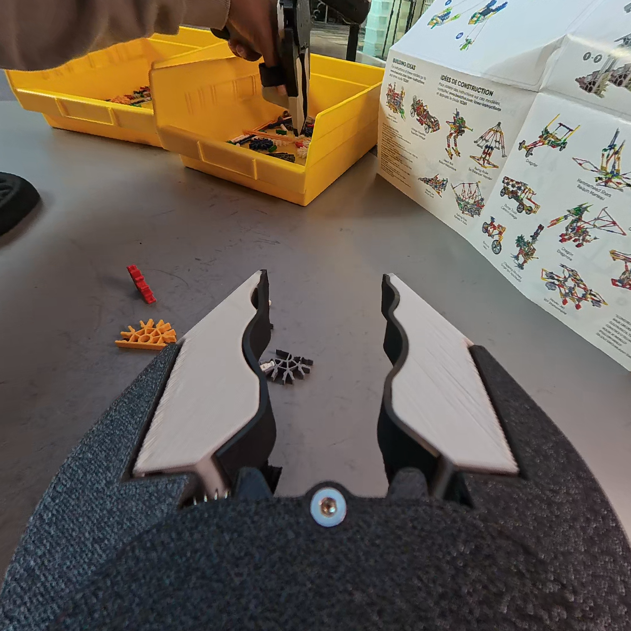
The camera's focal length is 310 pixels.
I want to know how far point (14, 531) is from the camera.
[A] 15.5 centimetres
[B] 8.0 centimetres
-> A
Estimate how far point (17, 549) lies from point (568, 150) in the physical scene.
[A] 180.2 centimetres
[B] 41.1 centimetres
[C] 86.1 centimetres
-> B
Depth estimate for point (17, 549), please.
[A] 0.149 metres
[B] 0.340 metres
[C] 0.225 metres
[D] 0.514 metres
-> A
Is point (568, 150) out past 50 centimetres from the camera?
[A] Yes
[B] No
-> B
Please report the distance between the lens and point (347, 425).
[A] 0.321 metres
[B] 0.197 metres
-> B
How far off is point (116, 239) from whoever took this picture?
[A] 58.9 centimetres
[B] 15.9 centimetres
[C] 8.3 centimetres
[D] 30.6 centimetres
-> D
